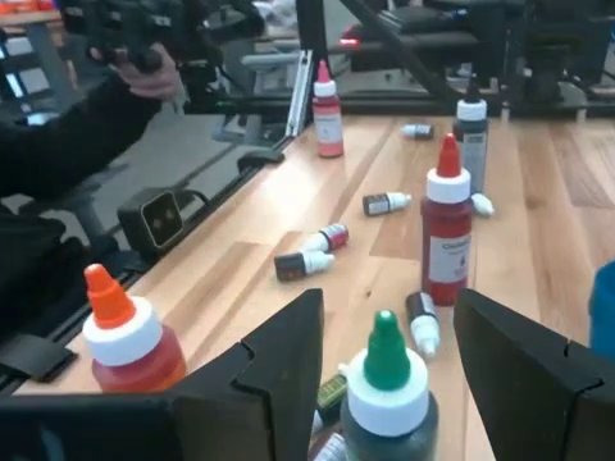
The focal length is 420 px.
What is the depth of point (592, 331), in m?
0.222
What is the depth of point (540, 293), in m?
0.303
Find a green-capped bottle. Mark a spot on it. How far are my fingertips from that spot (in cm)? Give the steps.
Where the fingertips would meet: at (389, 303), depth ≈ 10.9 cm
Green-capped bottle: at (386, 386), depth ≈ 13.0 cm
Forward = object depth − fingertip depth = 13.0 − 10.9 = 2.1 cm
Right of the fingertips ≈ 0.1 cm
Down from the fingertips ≈ 2.9 cm
Total distance = √(forward² + right² + down²) = √(2.1² + 0.1² + 2.9²) = 3.6 cm
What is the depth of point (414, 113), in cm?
69.2
